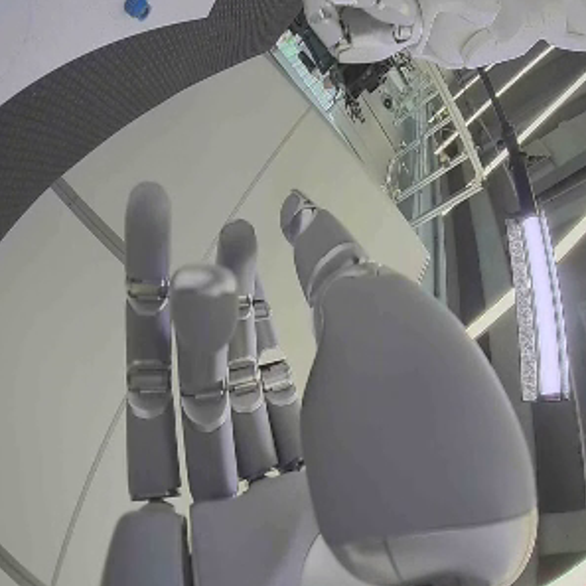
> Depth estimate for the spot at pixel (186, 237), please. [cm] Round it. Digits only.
101
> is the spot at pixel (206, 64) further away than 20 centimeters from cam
Yes
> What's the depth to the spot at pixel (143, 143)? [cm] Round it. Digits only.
95
